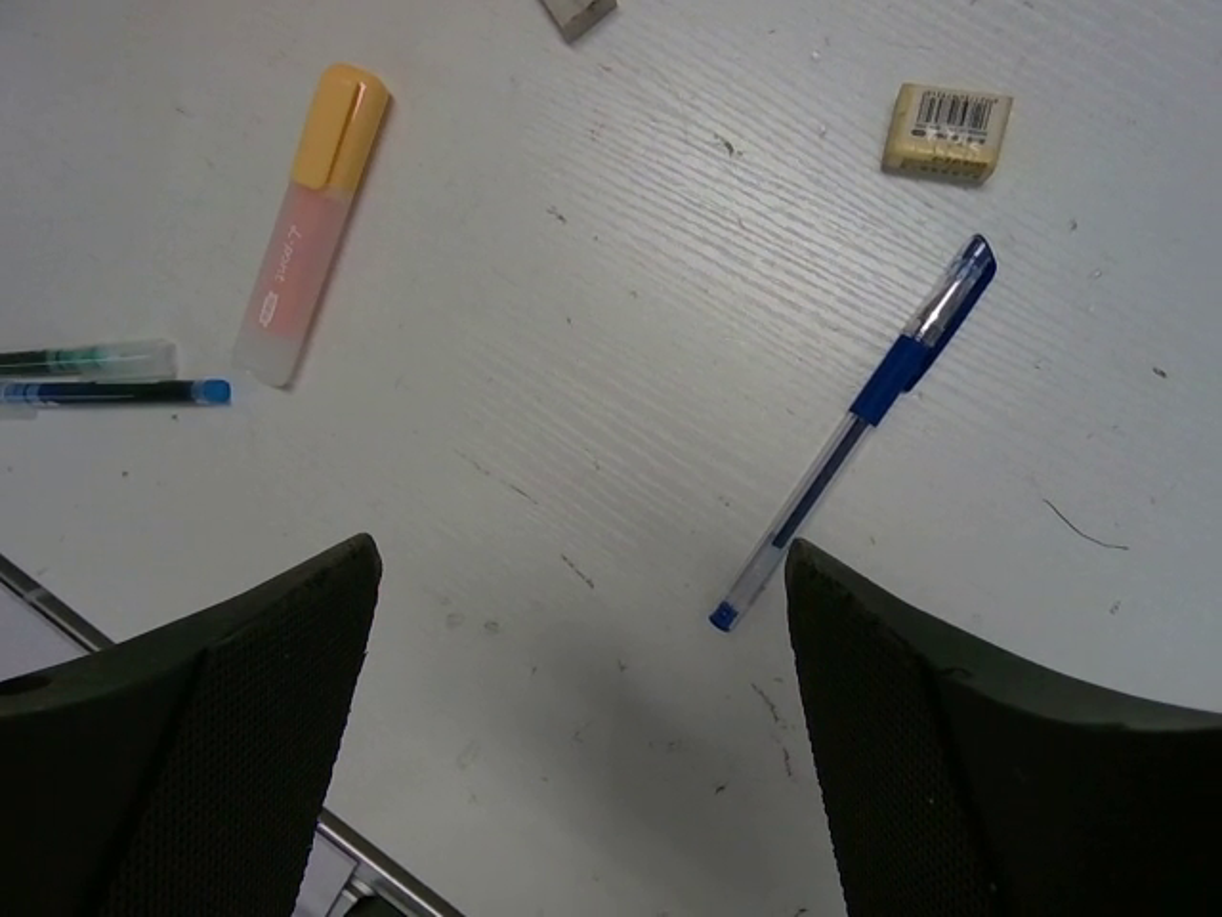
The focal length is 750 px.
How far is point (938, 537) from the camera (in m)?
0.242
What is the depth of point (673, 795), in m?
0.270
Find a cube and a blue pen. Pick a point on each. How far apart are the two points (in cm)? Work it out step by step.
Cube: pixel (946, 130), depth ≈ 22.1 cm
Blue pen: pixel (860, 430), depth ≈ 24.2 cm
Gap across the image ≈ 9.1 cm
Depth gap = 24.2 - 22.1 = 2.1 cm
Distance = √(gap across the image² + depth gap²) = √(9.1² + 2.1²) = 9.3 cm
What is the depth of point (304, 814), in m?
0.115
